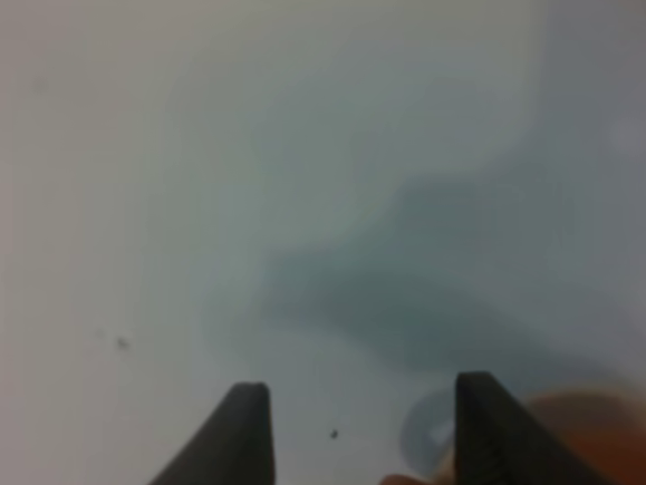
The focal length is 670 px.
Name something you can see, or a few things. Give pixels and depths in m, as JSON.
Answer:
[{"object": "teapot", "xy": [600, 449], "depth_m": 0.218}]

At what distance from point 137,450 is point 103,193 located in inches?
3.45

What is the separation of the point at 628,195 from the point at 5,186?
217mm

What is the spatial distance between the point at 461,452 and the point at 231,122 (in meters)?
0.161

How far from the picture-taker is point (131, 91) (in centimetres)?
24.3

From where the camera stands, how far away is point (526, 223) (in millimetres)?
235

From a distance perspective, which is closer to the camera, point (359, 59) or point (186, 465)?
point (186, 465)

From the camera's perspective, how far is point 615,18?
246 mm

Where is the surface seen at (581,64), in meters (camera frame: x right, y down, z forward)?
(0.094, -0.065, 0.244)

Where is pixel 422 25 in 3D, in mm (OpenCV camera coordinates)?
(37, -80, 248)

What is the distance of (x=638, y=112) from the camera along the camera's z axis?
0.792ft

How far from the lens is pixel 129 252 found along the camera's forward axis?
232 millimetres

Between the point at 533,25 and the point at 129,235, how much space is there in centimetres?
16.4

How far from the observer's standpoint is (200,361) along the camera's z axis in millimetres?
225

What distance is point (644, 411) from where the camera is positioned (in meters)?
0.223

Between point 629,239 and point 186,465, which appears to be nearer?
point 186,465

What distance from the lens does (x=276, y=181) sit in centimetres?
23.8
